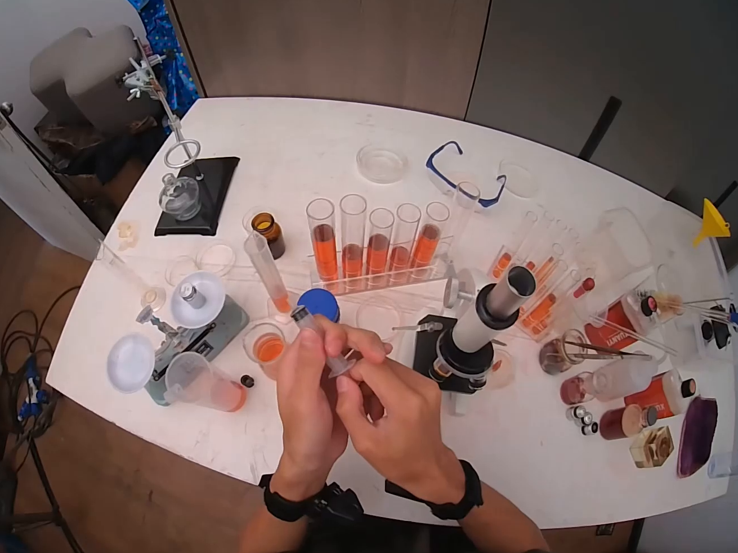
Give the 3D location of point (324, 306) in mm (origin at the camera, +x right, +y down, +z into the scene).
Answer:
(-52, 36, 399)

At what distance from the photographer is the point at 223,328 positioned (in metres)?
0.454

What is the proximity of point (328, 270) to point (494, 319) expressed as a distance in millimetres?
267

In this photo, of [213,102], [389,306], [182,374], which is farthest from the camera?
[213,102]

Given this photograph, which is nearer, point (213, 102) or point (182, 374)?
point (182, 374)

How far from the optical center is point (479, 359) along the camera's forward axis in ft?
1.044

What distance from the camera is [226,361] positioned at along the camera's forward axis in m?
0.437

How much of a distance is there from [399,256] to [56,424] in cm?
155.1

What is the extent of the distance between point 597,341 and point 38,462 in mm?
1688

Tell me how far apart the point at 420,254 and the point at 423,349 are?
15.2cm

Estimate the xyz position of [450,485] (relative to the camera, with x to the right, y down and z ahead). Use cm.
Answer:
(7.8, 17.7, 25.4)

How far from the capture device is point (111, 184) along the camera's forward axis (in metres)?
1.001

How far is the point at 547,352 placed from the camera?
0.478m

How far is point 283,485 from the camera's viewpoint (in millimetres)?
255

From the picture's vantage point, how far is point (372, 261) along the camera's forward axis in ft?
1.563

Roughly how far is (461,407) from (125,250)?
0.636 metres

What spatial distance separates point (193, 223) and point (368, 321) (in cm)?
35.8

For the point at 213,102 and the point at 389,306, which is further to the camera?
the point at 213,102

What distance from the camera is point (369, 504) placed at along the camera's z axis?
1.161 feet

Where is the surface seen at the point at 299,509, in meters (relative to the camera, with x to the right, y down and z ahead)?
(-0.058, 0.223, 0.271)

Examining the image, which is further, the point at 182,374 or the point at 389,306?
the point at 389,306

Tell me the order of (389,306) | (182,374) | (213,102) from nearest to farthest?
(182,374) → (389,306) → (213,102)

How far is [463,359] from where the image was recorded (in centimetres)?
31.9
